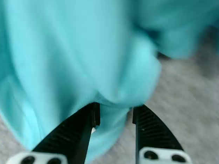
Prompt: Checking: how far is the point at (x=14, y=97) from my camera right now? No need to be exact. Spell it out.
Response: Thirteen centimetres

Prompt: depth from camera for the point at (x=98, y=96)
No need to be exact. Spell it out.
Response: Thirteen centimetres

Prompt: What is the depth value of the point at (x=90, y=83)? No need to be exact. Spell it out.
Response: Thirteen centimetres

